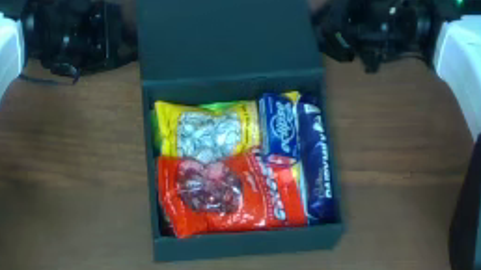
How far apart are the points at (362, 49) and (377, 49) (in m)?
0.018
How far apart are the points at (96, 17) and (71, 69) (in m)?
0.068
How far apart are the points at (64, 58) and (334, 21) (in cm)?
29.0
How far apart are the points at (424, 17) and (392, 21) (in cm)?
9.3
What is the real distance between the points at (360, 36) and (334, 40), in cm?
2.8
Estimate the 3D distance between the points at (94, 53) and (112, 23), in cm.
3.7
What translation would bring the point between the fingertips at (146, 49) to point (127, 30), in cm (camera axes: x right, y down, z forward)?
-2.0, -1.3, -3.6
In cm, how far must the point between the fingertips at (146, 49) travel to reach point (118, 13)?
9.4
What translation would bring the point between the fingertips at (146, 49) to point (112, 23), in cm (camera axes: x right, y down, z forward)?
-3.2, -0.7, -9.3
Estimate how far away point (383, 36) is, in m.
0.908
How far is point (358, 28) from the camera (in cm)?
92.2
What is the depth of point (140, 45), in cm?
98.0
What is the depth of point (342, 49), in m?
0.944
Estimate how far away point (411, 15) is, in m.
0.829
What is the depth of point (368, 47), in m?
0.931
